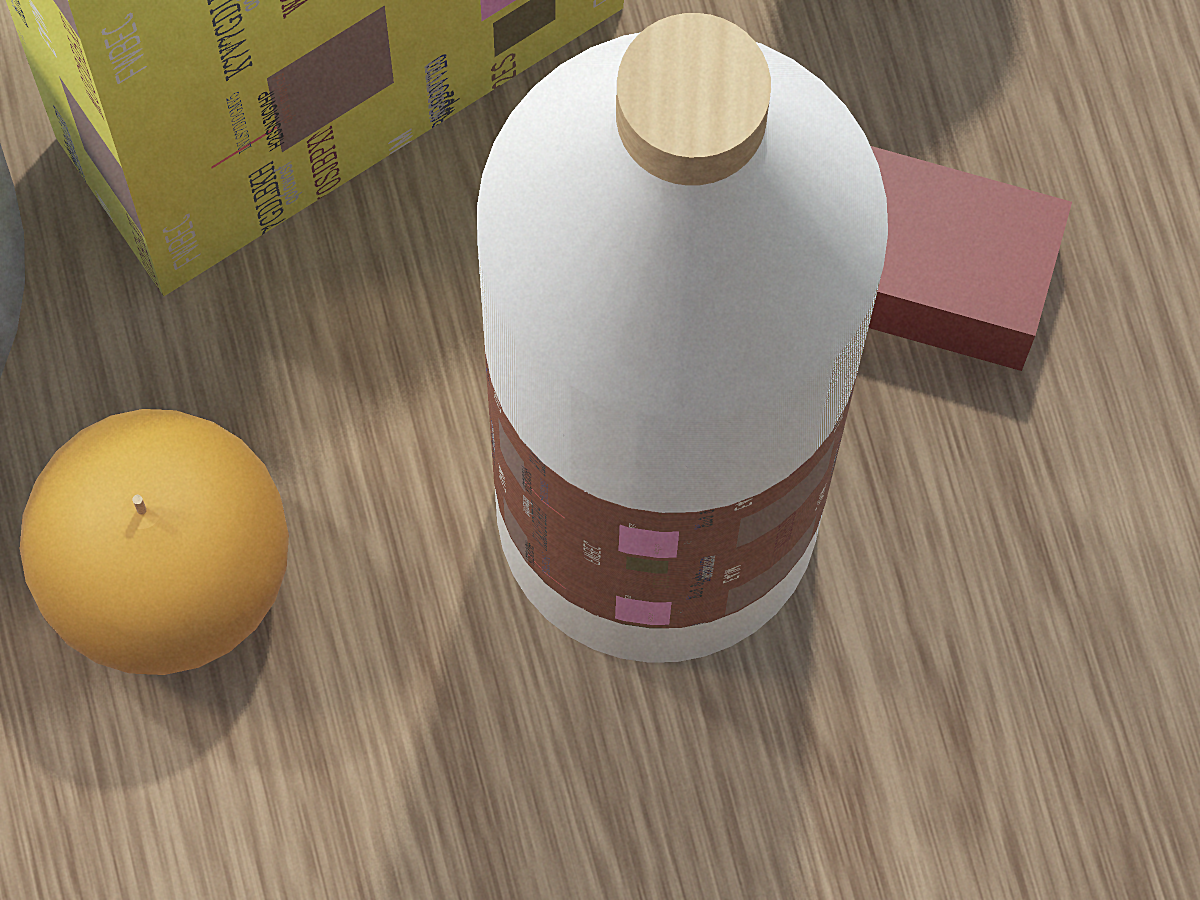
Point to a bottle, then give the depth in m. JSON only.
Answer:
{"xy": [673, 332], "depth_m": 0.785}

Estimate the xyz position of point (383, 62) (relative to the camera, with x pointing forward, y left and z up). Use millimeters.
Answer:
(1001, 57, 102)

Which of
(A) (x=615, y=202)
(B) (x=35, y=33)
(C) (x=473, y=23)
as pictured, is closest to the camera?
(A) (x=615, y=202)

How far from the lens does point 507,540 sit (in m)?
1.01

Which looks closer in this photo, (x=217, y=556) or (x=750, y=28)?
(x=217, y=556)

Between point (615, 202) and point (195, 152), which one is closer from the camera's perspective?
point (615, 202)

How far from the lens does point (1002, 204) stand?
3.378ft

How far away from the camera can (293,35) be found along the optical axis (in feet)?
3.11

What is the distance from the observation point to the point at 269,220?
1.05 metres

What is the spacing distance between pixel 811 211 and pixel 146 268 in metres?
0.32

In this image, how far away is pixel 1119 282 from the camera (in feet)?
3.47

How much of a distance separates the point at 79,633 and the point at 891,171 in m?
0.25

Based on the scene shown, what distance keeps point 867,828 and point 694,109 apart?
327mm

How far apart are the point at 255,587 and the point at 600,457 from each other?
0.552 ft

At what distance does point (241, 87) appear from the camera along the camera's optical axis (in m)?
0.96

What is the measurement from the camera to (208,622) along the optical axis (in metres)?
0.98

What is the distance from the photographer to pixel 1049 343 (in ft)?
3.45

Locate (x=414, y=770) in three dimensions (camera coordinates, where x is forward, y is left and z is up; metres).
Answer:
(1.018, 0.049, -0.085)
